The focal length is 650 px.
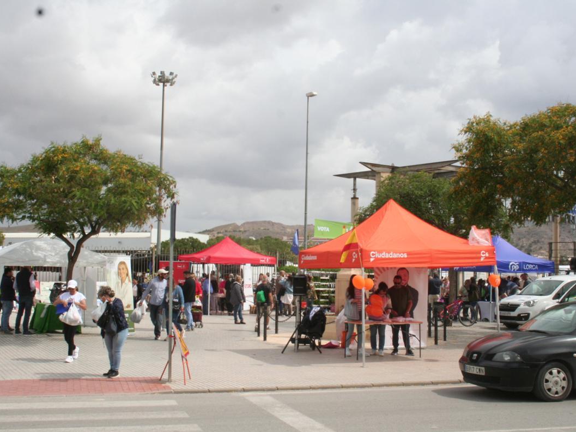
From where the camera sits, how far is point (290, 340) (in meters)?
15.8

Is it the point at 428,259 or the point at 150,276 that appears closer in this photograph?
the point at 428,259

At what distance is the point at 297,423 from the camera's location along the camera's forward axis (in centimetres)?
810

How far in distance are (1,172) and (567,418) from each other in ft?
49.0

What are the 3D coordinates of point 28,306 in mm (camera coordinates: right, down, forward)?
(-7205, 2523, 18115)

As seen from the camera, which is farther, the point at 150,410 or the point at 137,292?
the point at 137,292

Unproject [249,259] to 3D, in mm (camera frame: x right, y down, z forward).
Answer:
(-1683, 1924, 28831)

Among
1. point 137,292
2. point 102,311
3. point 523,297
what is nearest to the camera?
point 102,311

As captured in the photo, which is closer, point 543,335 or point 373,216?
point 543,335

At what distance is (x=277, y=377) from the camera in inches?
470

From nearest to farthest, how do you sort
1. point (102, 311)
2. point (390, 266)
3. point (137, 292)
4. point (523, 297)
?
1. point (102, 311)
2. point (390, 266)
3. point (523, 297)
4. point (137, 292)

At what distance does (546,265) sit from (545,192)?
10.6m

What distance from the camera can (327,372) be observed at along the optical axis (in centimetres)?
1257

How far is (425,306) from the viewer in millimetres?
16705

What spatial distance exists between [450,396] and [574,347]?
78.5 inches

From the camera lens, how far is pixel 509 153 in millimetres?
20120

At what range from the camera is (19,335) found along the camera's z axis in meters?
18.1

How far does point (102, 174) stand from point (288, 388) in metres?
8.78

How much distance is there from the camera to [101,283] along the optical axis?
18.8 m

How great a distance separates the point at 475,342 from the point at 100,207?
10360mm

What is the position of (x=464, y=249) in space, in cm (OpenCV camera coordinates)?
(394, 75, 1459)

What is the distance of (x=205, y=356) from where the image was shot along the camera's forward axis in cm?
1467

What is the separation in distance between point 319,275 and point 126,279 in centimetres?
1707
